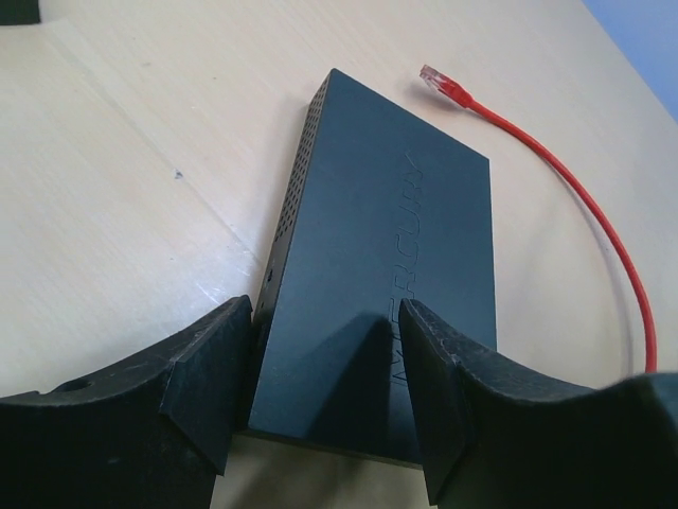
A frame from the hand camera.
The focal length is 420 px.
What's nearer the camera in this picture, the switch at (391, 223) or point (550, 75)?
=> the switch at (391, 223)
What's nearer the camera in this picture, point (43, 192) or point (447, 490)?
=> point (447, 490)
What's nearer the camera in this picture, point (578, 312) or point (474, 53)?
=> point (578, 312)
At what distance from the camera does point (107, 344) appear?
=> ~12.8 cm
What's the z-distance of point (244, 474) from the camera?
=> ~13.5 cm
